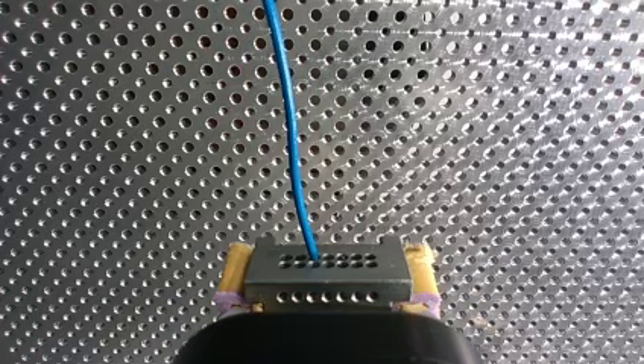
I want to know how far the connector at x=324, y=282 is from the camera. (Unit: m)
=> Approximately 0.10 m.
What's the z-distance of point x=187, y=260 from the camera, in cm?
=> The camera is 40 cm from point x=187, y=260.
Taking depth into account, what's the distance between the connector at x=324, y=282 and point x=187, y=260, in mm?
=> Approximately 318 mm.
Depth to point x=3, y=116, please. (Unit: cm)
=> Point x=3, y=116 sits about 34 cm away.
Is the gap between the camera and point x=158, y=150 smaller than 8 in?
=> Nope
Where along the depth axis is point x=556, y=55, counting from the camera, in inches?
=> 13 in, roughly.
